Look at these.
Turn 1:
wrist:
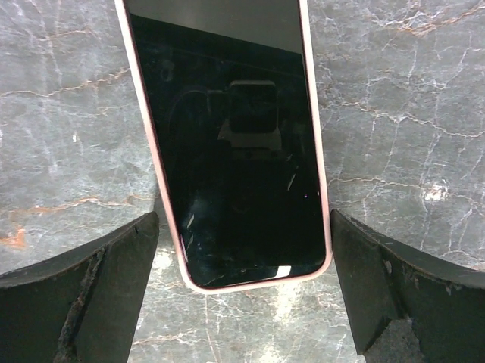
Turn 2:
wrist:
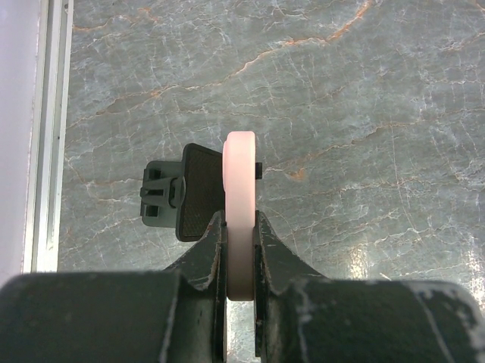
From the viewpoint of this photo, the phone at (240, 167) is 120 millimeters away.
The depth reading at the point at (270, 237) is 109 millimeters.
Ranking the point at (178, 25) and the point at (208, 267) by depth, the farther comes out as the point at (178, 25).
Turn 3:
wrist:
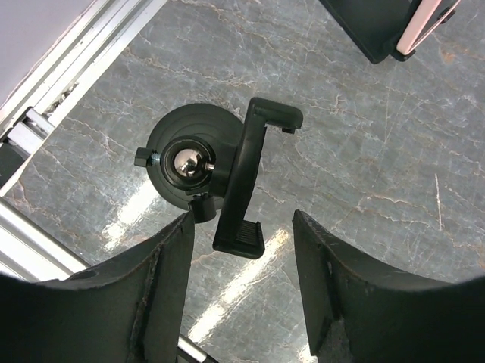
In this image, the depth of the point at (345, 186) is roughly 336 millimeters.
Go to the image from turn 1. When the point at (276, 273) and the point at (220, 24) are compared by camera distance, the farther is the point at (276, 273).
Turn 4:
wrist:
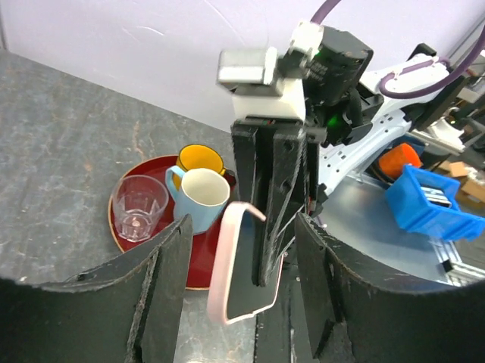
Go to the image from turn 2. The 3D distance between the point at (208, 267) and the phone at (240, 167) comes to 49 millimeters.
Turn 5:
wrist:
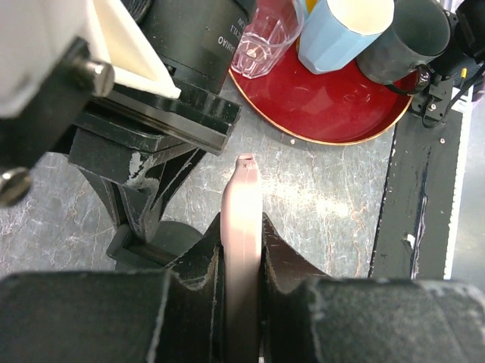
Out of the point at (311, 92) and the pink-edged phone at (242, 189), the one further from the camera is the point at (311, 92).
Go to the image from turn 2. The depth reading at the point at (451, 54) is 324 millimeters.
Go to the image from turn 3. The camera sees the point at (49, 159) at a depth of 300 millimeters.
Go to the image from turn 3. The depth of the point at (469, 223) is 358 millimeters.
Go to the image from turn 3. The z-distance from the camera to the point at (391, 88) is 331 millimeters.
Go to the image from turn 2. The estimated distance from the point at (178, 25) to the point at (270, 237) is 316 millimeters.
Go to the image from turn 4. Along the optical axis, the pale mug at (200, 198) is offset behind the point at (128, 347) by 407 millimeters.
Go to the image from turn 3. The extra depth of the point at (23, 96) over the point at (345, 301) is 219 millimeters.
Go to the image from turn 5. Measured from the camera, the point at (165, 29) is 97 millimeters away.
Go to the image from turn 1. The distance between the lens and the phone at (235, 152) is 133 millimeters.
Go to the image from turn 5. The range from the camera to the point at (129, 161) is 82 millimeters.
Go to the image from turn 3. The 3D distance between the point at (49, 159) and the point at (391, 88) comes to 374 millimeters.
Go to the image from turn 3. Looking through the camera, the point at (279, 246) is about 335 millimeters away.
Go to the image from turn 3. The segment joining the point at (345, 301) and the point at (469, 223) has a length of 378 millimeters.
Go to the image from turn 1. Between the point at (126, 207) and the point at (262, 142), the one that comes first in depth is the point at (262, 142).
